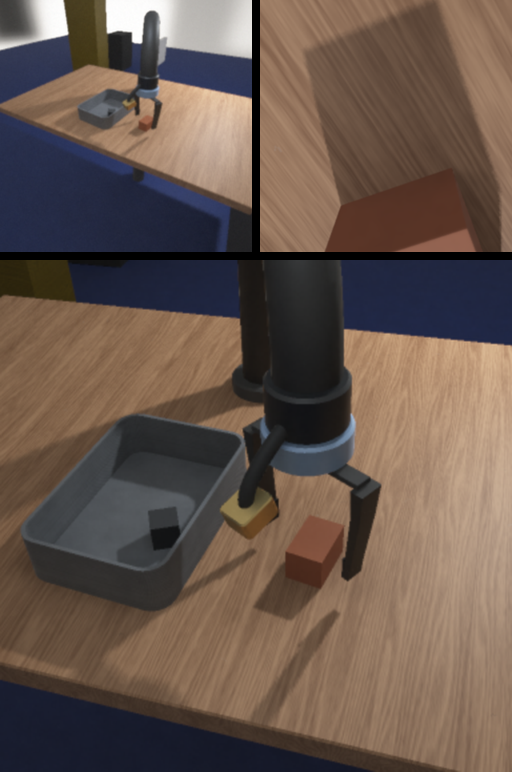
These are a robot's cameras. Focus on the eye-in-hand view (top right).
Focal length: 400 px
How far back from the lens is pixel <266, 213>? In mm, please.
Pixel <266, 213> sits about 135 mm away.
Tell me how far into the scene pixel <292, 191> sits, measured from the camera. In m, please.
Somewhere near 0.132 m.
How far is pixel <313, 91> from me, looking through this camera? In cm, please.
Roughly 12.2 cm.
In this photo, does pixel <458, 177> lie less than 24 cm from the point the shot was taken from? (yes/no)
Yes.
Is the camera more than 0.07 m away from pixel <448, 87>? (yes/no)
Yes.
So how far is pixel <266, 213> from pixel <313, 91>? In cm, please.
It comes to 4.5 cm.
